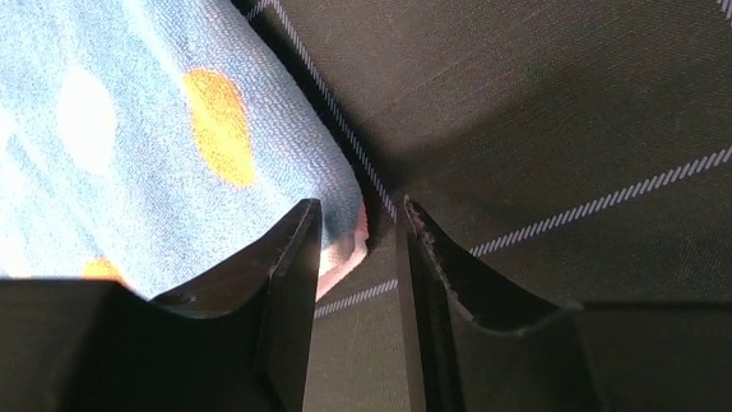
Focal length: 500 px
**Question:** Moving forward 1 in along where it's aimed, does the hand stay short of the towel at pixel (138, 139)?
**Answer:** Yes

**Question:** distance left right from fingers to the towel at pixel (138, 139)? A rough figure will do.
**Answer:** Left by 4 in

